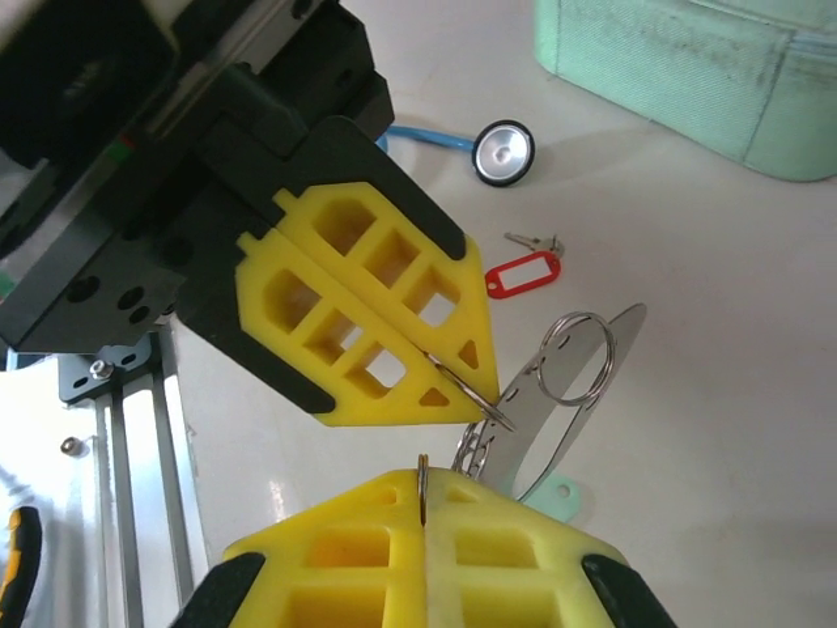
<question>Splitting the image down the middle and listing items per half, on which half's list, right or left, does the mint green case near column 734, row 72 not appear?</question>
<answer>left</answer>
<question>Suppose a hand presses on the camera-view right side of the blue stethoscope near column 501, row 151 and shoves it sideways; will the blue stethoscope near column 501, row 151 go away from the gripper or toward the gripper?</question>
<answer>toward the gripper</answer>
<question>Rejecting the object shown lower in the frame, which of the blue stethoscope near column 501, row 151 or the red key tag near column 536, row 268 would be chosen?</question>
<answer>the blue stethoscope</answer>
